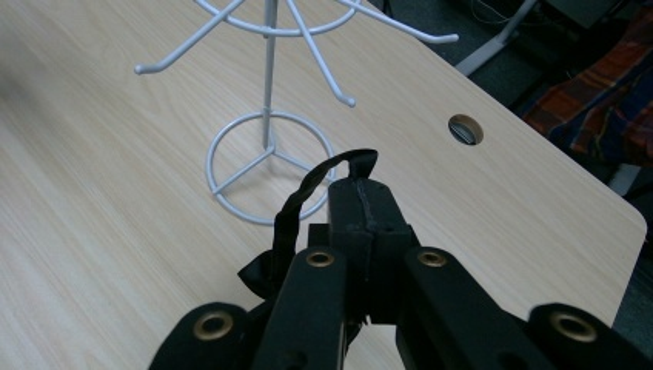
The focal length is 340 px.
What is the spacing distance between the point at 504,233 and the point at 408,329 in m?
0.355

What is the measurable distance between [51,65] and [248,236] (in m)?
0.295

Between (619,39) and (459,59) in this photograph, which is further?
(459,59)

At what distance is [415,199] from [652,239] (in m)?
1.240

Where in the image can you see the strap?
(308, 191)

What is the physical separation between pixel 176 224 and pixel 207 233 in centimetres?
3.0

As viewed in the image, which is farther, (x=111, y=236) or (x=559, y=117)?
(x=559, y=117)

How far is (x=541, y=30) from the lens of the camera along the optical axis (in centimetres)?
162.0

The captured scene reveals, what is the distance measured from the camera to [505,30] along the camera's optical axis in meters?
1.445

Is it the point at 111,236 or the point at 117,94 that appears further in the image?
the point at 117,94

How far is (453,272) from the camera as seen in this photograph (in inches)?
2.70

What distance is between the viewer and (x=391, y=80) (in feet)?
1.468

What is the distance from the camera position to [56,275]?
0.912ft

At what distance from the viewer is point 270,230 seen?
32.7cm

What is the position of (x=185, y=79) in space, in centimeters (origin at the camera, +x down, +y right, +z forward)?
(-12.4, -16.2, 38.8)

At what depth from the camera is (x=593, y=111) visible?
882 millimetres

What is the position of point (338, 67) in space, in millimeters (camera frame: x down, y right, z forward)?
(-157, 17, 442)

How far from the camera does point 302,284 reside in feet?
0.217
